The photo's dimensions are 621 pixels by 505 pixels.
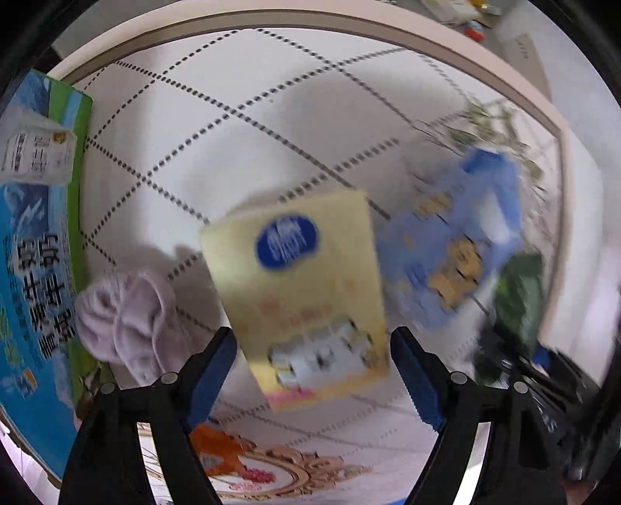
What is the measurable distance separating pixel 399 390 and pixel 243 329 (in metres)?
0.134

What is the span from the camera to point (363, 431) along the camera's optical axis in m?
0.159

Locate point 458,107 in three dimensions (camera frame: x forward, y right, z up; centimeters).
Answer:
(10.2, 9.0, 9.6)

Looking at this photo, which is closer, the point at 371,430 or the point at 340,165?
the point at 340,165

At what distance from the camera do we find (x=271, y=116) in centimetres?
9.5

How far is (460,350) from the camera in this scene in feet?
0.490

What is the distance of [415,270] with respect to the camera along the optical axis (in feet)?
0.334

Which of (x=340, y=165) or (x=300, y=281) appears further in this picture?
(x=340, y=165)

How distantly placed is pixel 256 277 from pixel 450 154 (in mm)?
123

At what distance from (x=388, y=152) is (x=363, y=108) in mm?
26

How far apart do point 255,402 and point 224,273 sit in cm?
10.7

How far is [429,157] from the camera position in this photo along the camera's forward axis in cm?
10.9

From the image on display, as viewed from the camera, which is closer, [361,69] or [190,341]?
[361,69]

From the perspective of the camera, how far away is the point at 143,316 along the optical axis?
100mm

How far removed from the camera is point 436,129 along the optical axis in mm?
105

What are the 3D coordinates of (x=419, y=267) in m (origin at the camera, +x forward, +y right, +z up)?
(0.101, 0.049, -0.002)

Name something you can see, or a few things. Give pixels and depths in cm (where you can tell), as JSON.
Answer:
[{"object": "orange wrapper", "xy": [213, 447]}, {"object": "yellow tissue pack", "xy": [302, 295]}, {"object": "blue tissue pack", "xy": [454, 249], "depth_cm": 9.7}, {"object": "lilac cloth", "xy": [124, 323], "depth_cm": 9.8}]

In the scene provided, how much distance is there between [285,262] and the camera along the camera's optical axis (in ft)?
0.249
